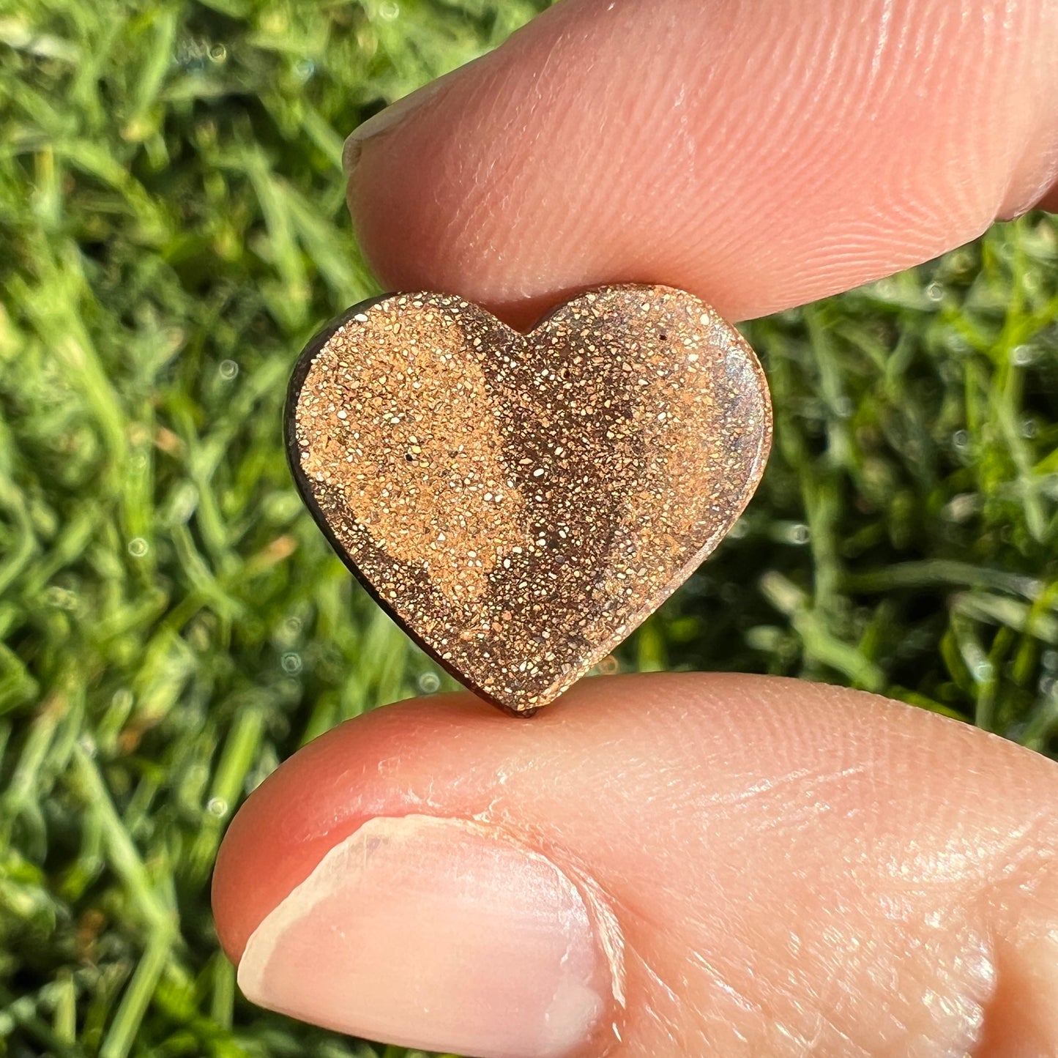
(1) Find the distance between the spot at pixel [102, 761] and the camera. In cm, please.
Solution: I'd say 7.9 cm.
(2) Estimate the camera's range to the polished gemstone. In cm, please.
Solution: Maybe 6.5 cm.
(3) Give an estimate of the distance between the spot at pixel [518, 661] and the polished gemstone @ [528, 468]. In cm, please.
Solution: It's about 0.7 cm.
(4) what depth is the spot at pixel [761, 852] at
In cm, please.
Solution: 6.4 cm or so.
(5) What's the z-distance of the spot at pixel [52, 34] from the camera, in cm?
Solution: The camera is 8.8 cm from the spot at pixel [52, 34].
